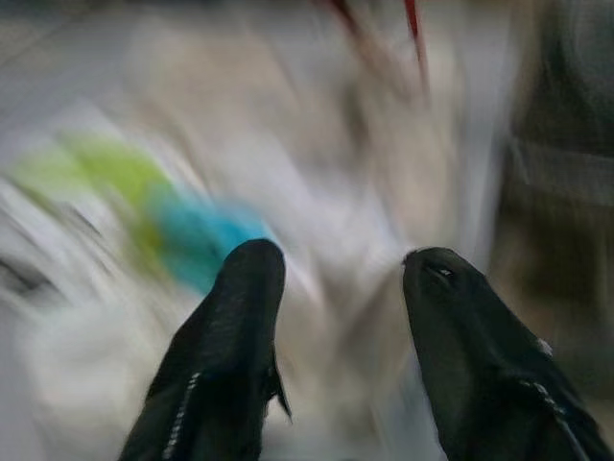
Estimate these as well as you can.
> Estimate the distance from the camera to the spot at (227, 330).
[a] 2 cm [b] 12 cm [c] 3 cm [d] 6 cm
[d] 6 cm
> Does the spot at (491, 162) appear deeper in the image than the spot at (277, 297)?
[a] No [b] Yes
[b] Yes
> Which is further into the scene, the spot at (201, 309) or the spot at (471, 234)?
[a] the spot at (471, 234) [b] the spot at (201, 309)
[a] the spot at (471, 234)
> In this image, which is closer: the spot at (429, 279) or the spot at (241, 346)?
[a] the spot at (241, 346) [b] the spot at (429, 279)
[a] the spot at (241, 346)
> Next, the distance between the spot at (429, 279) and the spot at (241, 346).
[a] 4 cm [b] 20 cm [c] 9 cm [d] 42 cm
[a] 4 cm
